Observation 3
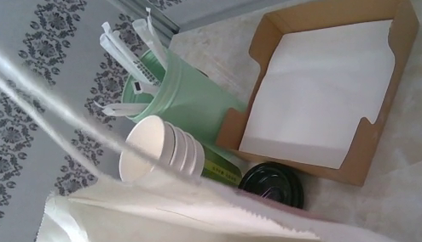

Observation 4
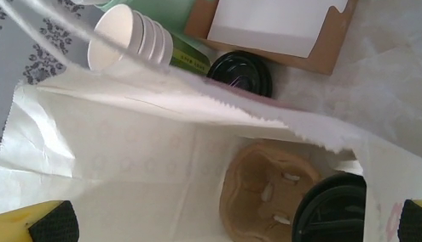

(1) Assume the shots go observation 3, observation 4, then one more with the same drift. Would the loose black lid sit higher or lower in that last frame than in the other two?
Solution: higher
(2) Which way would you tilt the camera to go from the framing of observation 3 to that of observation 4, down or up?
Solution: down
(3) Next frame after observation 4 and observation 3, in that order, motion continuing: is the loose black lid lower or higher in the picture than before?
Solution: lower
